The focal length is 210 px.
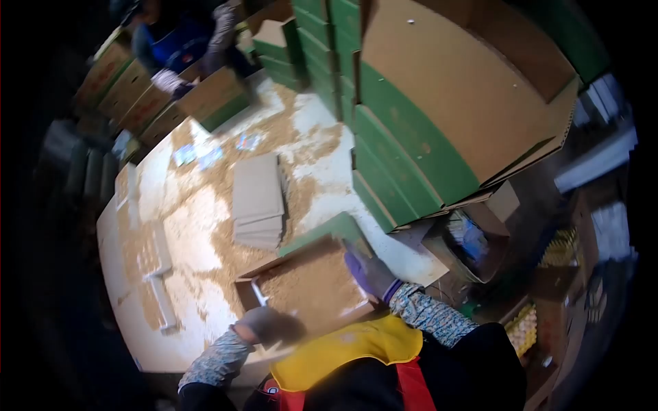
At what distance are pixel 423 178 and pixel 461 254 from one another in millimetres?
529

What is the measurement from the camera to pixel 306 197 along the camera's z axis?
725 mm

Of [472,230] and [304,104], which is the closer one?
[472,230]

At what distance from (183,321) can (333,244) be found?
0.84m

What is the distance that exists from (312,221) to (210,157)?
0.55 m

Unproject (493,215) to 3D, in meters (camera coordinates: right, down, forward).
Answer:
(0.502, 0.046, 0.470)

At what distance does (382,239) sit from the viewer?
653mm

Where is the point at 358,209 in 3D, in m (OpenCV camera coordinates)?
(0.116, 0.032, 0.683)

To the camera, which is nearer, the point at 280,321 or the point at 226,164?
the point at 280,321

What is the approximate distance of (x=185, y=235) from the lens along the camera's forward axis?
766mm

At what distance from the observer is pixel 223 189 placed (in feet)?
2.53

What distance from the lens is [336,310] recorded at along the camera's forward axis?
1.524 ft

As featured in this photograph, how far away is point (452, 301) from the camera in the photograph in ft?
3.80

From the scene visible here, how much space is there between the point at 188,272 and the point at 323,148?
30.38 inches

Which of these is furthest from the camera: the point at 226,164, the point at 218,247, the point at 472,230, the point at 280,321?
the point at 226,164

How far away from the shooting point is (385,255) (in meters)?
0.65

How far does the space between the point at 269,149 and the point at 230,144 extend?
19.1 centimetres

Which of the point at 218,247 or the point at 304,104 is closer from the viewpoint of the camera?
the point at 218,247

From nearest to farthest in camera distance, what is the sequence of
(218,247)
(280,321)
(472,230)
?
1. (280,321)
2. (472,230)
3. (218,247)

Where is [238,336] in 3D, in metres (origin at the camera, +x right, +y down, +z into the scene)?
(-0.154, 0.252, 0.306)

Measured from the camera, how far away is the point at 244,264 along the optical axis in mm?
709

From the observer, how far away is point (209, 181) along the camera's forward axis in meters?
0.80

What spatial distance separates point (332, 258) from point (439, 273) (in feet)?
1.32
